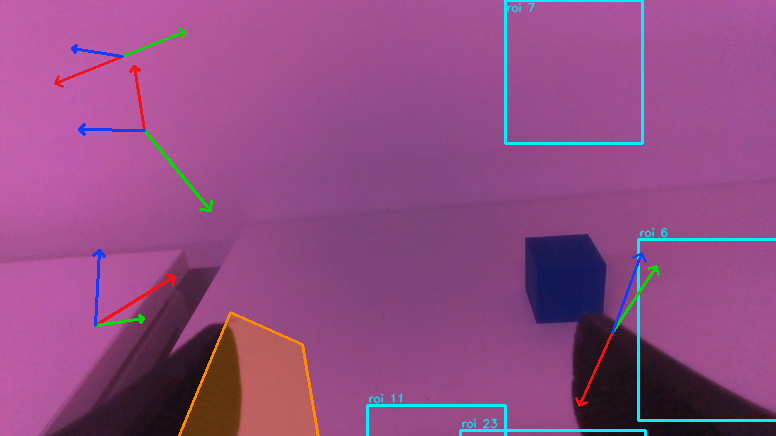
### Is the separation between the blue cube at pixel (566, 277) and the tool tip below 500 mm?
Yep

